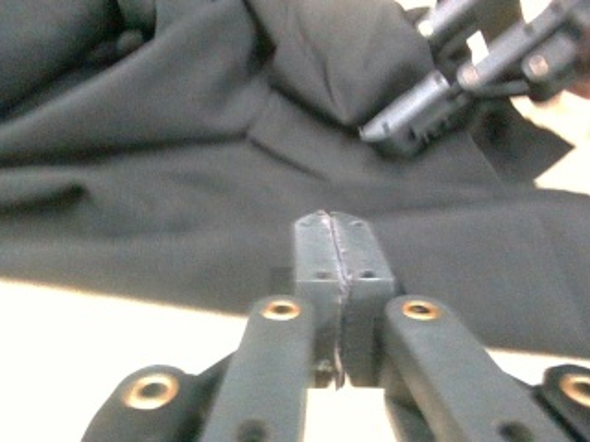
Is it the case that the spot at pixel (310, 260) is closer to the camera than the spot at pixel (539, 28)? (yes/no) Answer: yes
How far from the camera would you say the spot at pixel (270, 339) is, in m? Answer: 0.064
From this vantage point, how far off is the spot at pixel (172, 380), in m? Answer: 0.060
